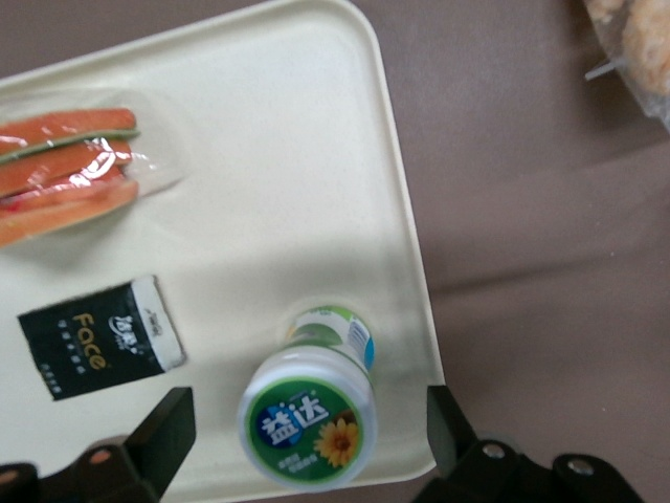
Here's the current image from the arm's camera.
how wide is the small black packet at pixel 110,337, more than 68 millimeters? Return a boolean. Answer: False
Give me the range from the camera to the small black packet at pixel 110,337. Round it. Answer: It's roughly 22 centimeters from the lens.
